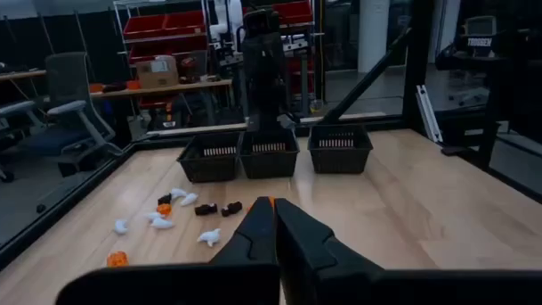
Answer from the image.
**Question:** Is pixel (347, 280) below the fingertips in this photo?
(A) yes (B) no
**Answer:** A

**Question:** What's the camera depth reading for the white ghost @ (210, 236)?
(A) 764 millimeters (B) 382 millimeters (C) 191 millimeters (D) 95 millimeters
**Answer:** B

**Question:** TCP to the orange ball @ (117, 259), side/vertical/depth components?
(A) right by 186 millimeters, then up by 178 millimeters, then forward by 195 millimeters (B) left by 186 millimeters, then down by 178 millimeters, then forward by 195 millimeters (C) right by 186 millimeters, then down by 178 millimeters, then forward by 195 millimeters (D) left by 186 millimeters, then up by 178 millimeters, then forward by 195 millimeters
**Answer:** B

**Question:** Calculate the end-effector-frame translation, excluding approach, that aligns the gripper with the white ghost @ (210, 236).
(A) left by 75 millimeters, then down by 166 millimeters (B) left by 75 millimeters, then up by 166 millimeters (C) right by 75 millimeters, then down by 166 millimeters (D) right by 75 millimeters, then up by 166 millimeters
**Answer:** A

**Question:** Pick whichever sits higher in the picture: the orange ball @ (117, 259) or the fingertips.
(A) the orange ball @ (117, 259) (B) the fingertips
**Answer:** B

